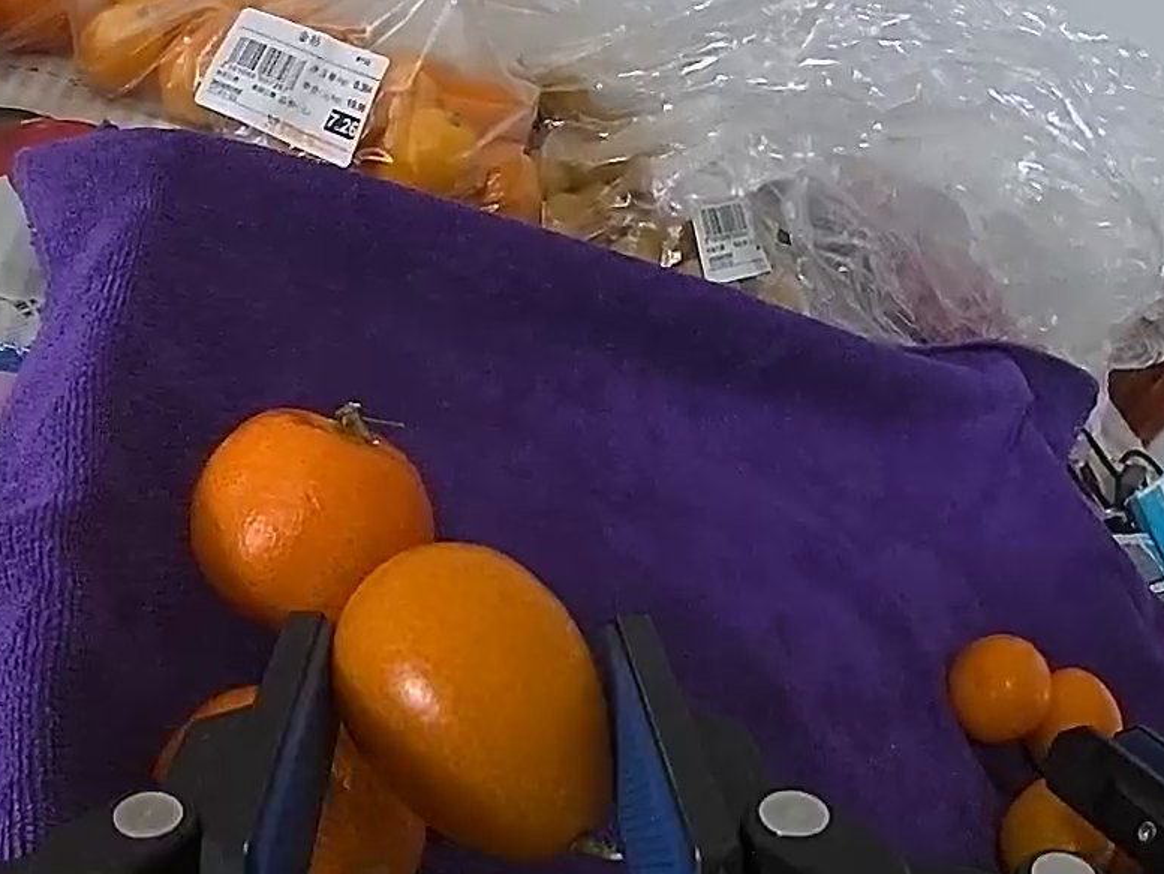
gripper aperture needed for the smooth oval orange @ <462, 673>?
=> 1.1 in
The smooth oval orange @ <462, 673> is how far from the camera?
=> 3.9 in
